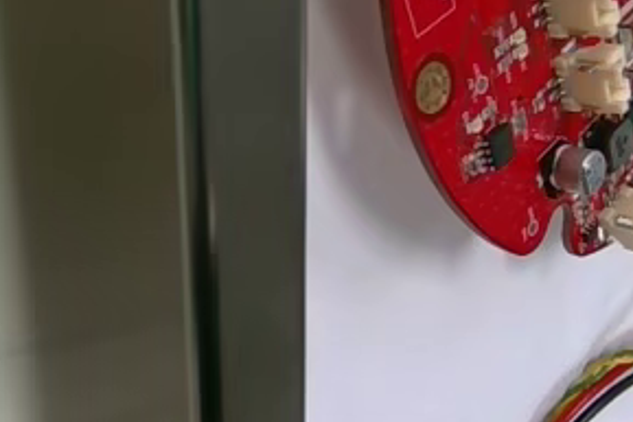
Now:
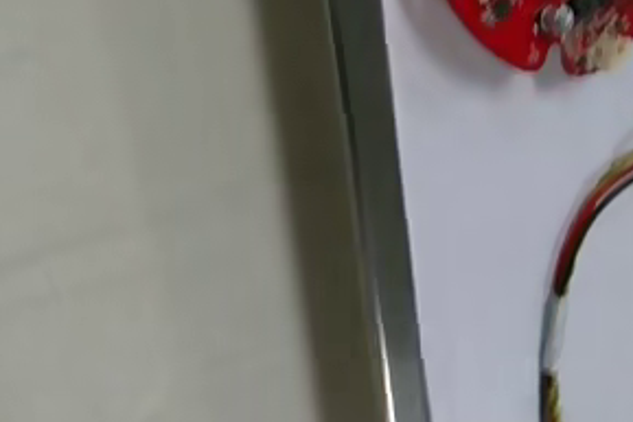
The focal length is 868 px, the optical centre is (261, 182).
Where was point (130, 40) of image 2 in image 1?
out of view
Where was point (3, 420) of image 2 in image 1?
out of view
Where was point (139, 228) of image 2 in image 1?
out of view
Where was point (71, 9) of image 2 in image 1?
out of view
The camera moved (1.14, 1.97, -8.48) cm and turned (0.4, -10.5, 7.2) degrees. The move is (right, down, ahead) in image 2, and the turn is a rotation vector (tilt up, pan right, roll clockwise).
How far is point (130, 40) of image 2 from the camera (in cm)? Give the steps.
Match in image 1: out of view, so can't triangulate
Estimated depth ≈ 19.0 cm
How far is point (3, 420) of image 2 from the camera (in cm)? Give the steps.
Match in image 1: out of view, so can't triangulate
Estimated depth ≈ 19.9 cm
